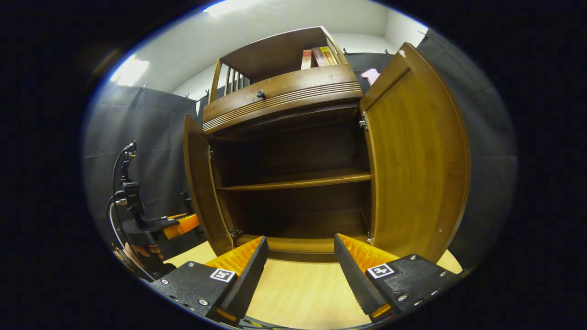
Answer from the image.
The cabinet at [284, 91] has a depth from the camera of 40.1 centimeters.
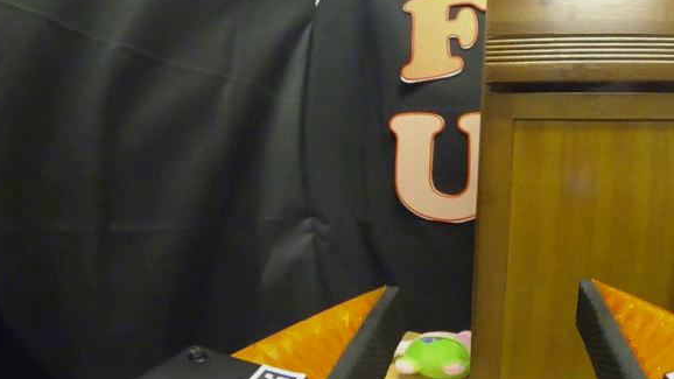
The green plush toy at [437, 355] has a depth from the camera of 68.2 centimeters.
